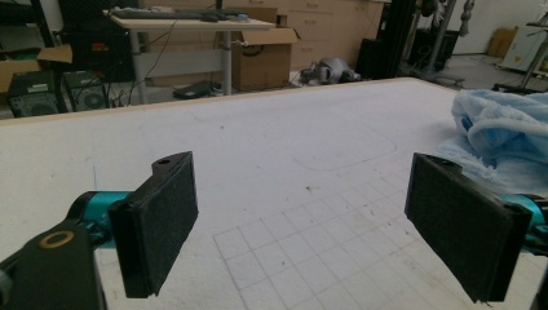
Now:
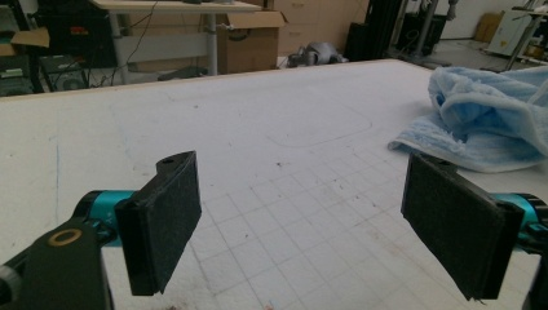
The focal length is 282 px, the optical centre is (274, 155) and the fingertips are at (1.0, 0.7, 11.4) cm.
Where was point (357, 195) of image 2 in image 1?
[389, 222]
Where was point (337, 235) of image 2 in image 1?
[373, 264]
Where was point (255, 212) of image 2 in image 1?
[289, 238]
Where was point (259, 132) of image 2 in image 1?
[285, 154]
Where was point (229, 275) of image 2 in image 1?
[269, 305]
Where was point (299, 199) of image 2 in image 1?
[331, 225]
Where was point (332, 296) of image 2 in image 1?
out of view
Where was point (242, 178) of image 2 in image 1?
[273, 203]
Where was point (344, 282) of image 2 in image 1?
out of view
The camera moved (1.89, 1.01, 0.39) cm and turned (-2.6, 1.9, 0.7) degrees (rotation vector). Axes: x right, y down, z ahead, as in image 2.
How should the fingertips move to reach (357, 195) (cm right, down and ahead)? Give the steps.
Match in image 1: (389, 222)
Lens distortion: small
Corrected for the turn = (389, 222) rotated by (2.6, -1.9, -0.7) degrees = (378, 207)
Shift in x = 378 - 357 = 21 px
Pixels from centre = 378 - 274 = 104 px
Depth = (focal length × move right - pixels from centre × move ahead) / shift = (282 × 1.89 - 104 × 0.39) / 21 = (532.98 - 40.56) / 21 = 492.42 / 21 = 23.4 cm
Right of the camera = (x - centre x) × depth / focal length = (357 - 274) × 23.4 / 282 = 6.9 cm
Down from the camera = (y - centre y) × depth / focal length = (195 - 155) × 23.4 / 282 = 3.3 cm
Offset = (right, down, depth) - fingertips = (6.9, 3.3, 23.4) - (1.0, 0.7, 11.4) = (5.9, 2.6, 12.0) cm
Would the fingertips close on that exact spot? no
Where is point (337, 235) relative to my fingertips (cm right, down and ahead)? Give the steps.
Match in image 1: (373, 264)
Lens distortion: small
Corrected for the turn = (373, 264) rotated by (2.6, -1.9, -0.7) degrees = (362, 247)
Shift in x = 362 - 337 = 25 px
Pixels from centre = 362 - 274 = 88 px
Depth = (focal length × move right - pixels from centre × move ahead) / shift = (282 × 1.89 - 88 × 0.39) / 25 = (532.98 - 34.32) / 25 = 498.66 / 25 = 19.9 cm
Right of the camera = (x - centre x) × depth / focal length = (337 - 274) × 19.9 / 282 = 4.4 cm
Down from the camera = (y - centre y) × depth / focal length = (235 - 155) × 19.9 / 282 = 5.6 cm
Offset = (right, down, depth) - fingertips = (4.4, 5.6, 19.9) - (1.0, 0.7, 11.4) = (3.4, 4.9, 8.5) cm
Would the fingertips close on that exact spot? no
